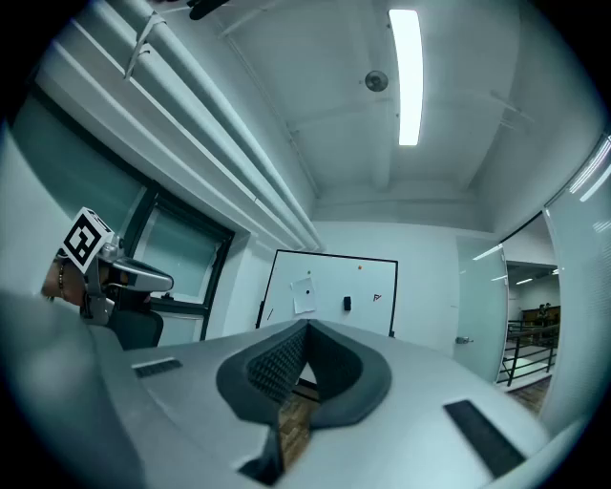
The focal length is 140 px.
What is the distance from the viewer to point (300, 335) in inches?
3.75

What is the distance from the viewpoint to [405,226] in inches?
73.53

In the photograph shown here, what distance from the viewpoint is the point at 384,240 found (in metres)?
1.91

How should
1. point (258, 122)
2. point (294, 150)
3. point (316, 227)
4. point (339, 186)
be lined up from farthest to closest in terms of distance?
point (339, 186) > point (316, 227) > point (294, 150) > point (258, 122)

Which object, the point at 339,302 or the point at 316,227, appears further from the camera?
the point at 316,227

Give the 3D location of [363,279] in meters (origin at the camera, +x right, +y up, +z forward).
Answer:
(0.470, -0.273, 1.163)

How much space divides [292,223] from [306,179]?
123.1 cm

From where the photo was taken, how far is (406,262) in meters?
1.69

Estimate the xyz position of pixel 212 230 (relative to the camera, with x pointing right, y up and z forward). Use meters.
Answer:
(-0.966, 0.167, 1.303)

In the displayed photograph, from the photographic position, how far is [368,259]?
3.956ft

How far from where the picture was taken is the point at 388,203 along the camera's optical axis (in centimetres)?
221.3

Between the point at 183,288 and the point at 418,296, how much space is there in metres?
2.57

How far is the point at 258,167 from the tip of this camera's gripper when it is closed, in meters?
0.98

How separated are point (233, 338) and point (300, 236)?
1.82 m

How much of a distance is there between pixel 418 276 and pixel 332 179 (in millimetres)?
2108

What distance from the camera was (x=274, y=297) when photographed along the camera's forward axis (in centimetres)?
137.4

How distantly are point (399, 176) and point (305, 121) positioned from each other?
1816 millimetres

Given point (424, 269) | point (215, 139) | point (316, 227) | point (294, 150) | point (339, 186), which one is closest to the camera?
point (215, 139)

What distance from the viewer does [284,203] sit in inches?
54.62

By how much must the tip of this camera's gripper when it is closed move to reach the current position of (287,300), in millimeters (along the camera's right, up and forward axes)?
(-182, -453, 1211)

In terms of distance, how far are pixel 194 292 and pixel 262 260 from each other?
0.80 metres

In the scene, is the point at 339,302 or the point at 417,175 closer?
the point at 339,302

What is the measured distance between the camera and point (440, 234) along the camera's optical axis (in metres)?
1.62

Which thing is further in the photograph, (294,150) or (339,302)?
(294,150)

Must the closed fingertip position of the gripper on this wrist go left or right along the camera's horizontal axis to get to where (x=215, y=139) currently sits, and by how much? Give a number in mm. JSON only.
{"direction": "left", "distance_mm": 529}

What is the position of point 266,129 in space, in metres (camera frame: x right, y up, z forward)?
(-0.472, 1.358, 1.358)

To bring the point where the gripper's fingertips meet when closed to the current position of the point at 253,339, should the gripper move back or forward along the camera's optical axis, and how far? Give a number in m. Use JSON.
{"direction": "back", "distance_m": 0.032}
